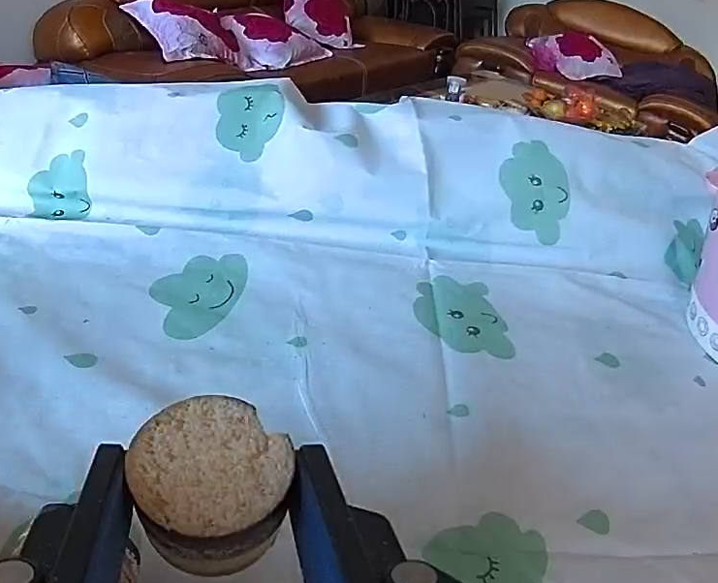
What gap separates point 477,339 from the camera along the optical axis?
26.9cm

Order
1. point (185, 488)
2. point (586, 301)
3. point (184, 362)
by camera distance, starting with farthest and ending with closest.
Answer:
point (586, 301) > point (184, 362) > point (185, 488)

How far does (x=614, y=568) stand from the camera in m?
0.172

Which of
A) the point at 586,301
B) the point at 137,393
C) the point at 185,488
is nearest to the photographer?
the point at 185,488

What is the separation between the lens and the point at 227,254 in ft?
1.012

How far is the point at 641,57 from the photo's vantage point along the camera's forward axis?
304.2 cm

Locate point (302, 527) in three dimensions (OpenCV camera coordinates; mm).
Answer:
(-9, 43, 104)

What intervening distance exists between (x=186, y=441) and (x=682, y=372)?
10.10 inches

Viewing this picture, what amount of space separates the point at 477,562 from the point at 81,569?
13.3 cm

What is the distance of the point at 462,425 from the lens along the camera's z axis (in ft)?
0.727

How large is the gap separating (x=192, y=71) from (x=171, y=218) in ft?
5.822

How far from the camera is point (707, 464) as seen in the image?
217 mm

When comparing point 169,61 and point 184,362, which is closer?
point 184,362

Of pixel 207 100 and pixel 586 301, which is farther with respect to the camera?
pixel 207 100

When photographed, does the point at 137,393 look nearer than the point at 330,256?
Yes

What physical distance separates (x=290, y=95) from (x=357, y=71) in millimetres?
2347

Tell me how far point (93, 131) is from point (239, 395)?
0.218 metres

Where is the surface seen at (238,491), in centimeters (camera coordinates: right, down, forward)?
(-2.1, 3.7, 10.4)

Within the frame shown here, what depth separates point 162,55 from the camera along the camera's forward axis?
2.060m

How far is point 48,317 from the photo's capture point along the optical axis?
0.805 feet

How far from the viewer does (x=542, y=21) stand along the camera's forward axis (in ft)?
10.949

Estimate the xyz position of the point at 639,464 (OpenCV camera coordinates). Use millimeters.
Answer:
(117, 66, 214)

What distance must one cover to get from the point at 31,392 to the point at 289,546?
12.0cm
